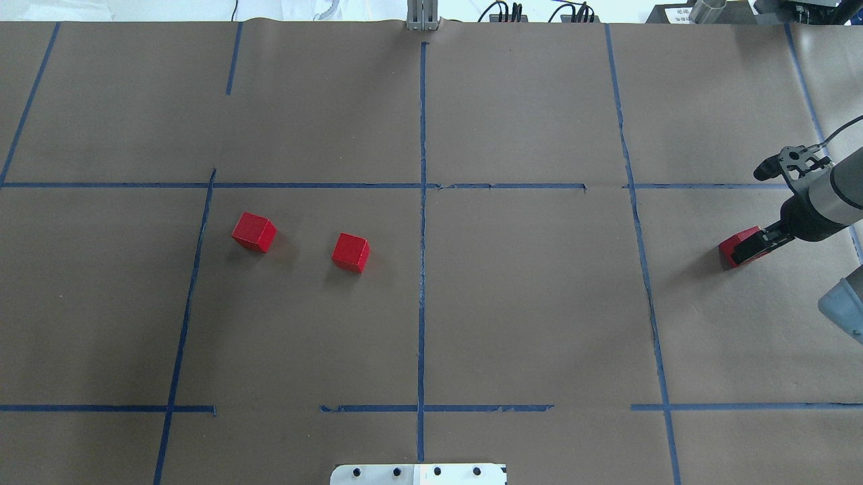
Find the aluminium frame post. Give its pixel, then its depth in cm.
(422, 15), 99.3 cm
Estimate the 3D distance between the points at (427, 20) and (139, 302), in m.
0.79
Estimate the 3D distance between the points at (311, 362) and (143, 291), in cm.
32.6
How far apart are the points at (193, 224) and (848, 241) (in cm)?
119.7
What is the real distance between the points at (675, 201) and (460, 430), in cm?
57.9
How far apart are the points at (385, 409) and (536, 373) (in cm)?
25.4
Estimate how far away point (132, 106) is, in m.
0.95
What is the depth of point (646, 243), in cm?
86.0
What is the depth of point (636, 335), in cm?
80.0
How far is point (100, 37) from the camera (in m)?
1.02
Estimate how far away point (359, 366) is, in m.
0.78
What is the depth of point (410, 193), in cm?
89.2
